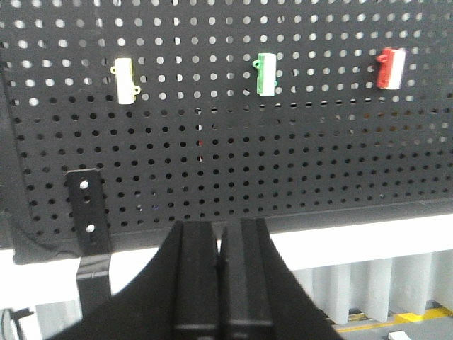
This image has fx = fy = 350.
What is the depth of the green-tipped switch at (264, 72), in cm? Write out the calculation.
Actual size ~ 3.8 cm
Edges: (264, 53), (264, 95)
Apparent size = 95 - 53 = 42 px
Distance from the camera = focal length * actual size / apparent size = 350 * 3.8 / 42 = 31.7 cm
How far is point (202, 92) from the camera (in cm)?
33.0
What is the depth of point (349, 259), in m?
0.381
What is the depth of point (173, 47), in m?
0.315
